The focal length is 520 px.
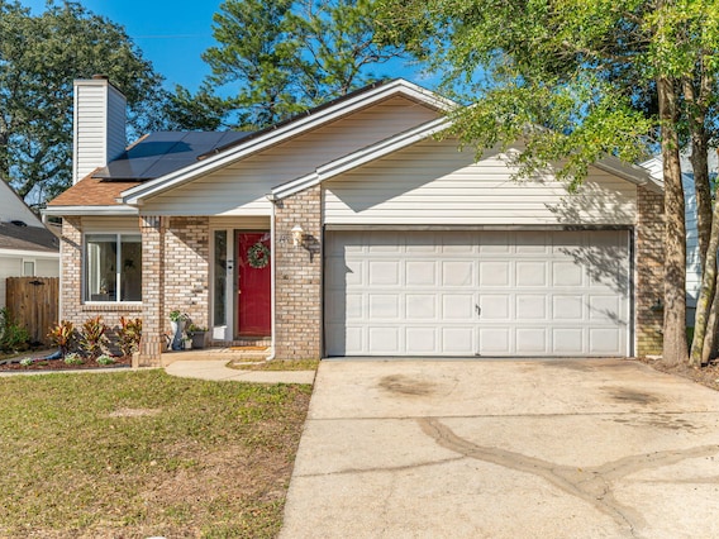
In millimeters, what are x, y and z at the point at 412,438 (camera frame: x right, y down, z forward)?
(529, 1710, 5317)

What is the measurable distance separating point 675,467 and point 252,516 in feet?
11.6

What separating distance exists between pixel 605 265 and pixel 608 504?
21.4 ft

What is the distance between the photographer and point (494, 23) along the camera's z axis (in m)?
8.19

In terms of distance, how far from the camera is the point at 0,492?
4079 mm

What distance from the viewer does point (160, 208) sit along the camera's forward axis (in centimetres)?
980

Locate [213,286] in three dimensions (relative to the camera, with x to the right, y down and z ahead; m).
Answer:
(-3.02, 0.35, 10.78)

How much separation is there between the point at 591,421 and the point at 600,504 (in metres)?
2.10

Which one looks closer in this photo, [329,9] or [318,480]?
[318,480]

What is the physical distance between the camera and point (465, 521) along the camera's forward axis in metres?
3.60

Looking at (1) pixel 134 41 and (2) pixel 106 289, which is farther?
(1) pixel 134 41

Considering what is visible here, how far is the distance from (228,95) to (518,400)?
2338 centimetres

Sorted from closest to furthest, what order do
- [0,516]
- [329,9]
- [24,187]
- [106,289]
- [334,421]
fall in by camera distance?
[0,516] < [334,421] < [106,289] < [329,9] < [24,187]

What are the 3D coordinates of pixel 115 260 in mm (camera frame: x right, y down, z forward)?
(-5273, -203, 11274)

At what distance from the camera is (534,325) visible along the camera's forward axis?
31.2ft

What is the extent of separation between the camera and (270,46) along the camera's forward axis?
2580 cm

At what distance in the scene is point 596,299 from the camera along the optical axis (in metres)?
9.50

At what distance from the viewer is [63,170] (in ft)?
94.5

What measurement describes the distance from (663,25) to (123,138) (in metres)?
12.1

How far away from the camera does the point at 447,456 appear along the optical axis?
482 centimetres

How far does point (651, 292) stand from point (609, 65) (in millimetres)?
4019

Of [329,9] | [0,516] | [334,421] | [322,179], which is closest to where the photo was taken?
[0,516]

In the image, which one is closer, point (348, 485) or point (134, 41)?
point (348, 485)
